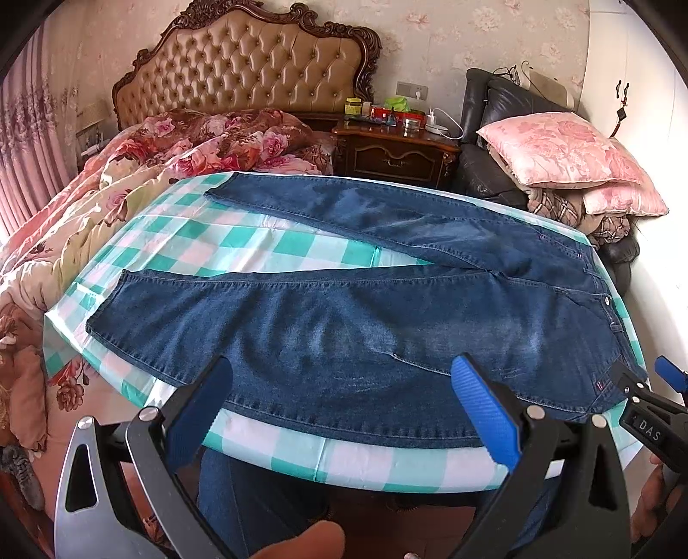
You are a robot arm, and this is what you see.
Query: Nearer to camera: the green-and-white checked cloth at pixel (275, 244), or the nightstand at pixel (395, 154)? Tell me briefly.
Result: The green-and-white checked cloth is in front.
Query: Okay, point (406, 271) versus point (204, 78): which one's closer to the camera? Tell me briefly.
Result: Point (406, 271), by the look of it.
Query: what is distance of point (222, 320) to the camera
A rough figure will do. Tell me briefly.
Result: Depth: 32 cm.
